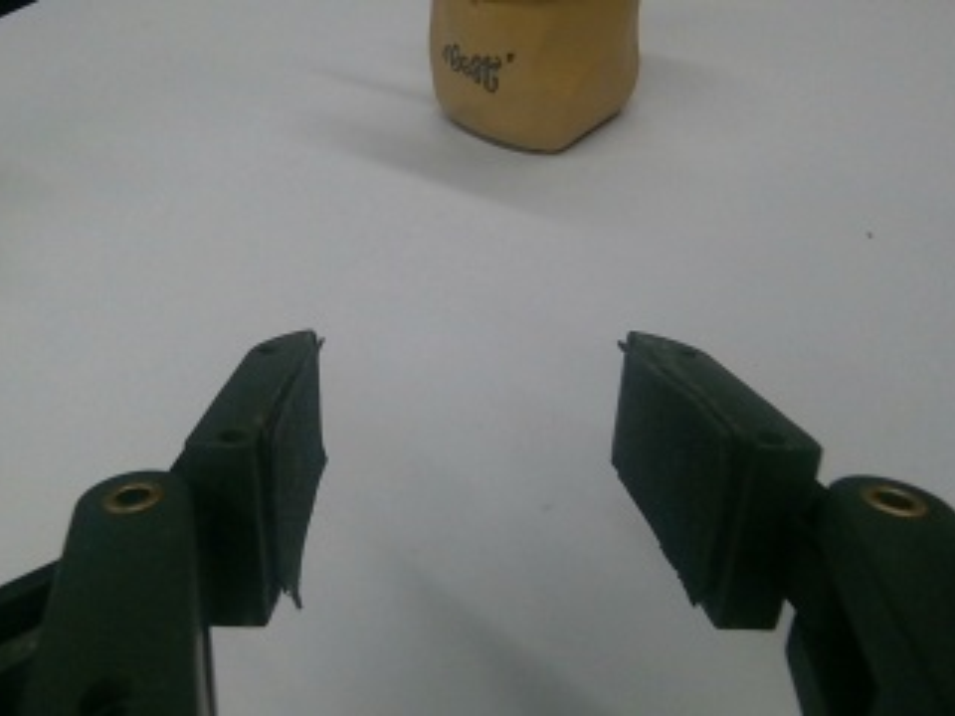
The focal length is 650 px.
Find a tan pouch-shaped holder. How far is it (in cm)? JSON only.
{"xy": [535, 58], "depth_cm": 22.6}
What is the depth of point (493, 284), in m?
0.211
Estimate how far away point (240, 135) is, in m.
0.307
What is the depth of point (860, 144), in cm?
23.0
